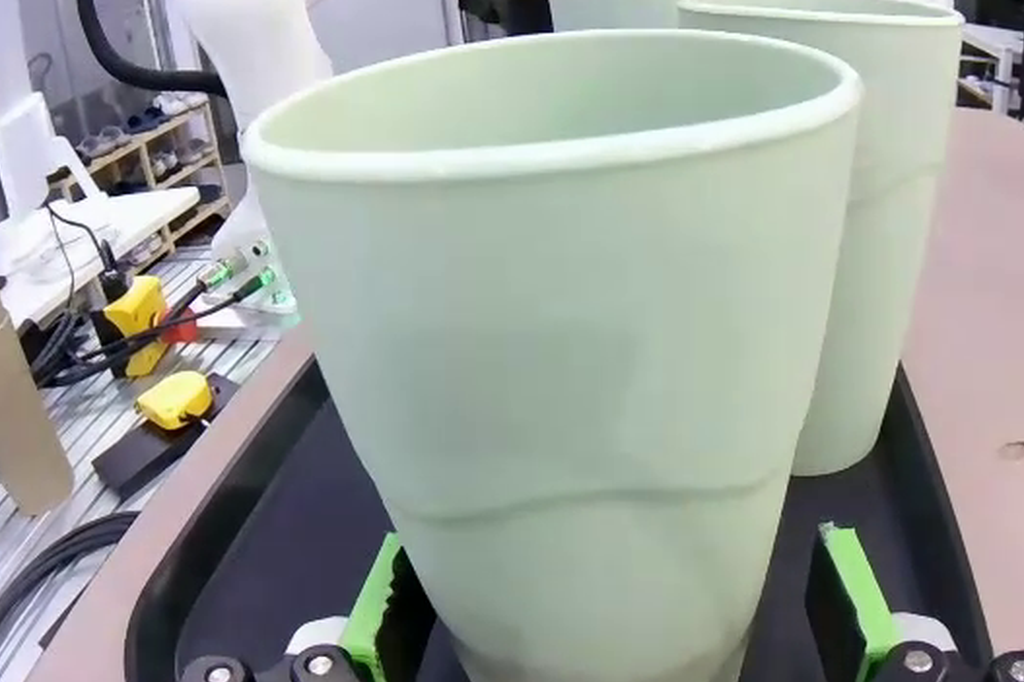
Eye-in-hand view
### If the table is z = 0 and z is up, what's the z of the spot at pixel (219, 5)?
0.183m

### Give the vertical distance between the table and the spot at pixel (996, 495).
0.000m

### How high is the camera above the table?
0.178m

